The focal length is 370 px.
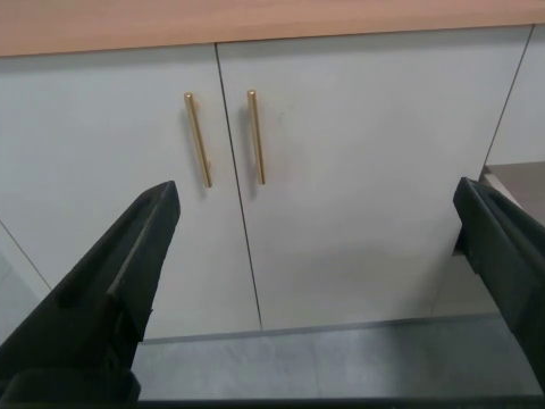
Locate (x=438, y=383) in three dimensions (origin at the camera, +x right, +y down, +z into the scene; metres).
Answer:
(0.385, 0.414, 0.833)

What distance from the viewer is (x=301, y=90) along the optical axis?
1.538 feet

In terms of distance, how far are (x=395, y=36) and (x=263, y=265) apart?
0.430 metres

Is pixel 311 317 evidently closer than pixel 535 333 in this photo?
No

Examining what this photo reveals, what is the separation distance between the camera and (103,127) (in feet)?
1.562

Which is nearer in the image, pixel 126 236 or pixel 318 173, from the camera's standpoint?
pixel 126 236

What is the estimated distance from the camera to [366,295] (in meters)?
0.779

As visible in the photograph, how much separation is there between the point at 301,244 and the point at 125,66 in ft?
1.278

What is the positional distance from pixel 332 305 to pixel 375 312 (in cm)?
11.2

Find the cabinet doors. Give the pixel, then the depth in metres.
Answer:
[326, 194], 0.588 metres

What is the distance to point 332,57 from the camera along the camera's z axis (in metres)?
0.444

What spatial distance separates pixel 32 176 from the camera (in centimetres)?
51.1

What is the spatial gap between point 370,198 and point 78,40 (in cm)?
44.5

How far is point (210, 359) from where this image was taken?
2.965 feet

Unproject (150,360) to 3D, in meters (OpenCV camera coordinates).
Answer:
(-0.294, 0.377, 0.906)

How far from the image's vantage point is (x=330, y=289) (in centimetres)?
75.0

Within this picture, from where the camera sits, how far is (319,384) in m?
0.851

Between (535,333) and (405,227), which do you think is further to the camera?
(405,227)
